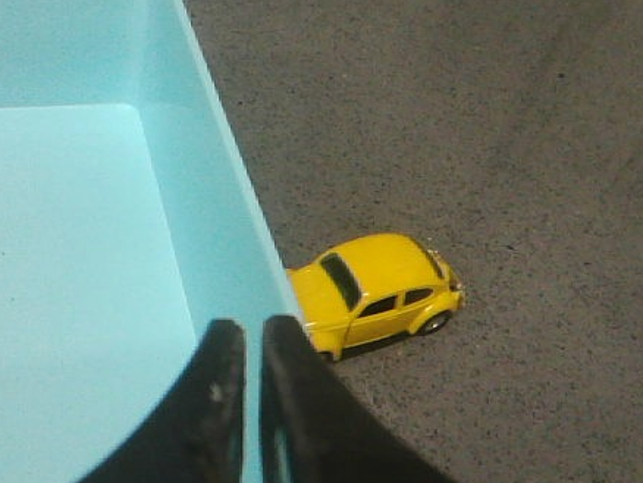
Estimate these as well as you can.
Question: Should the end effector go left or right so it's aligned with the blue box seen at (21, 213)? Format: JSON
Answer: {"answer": "left"}

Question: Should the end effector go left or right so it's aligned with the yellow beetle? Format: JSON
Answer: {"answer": "right"}

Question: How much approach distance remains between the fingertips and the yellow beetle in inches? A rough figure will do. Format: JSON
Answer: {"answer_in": 7}

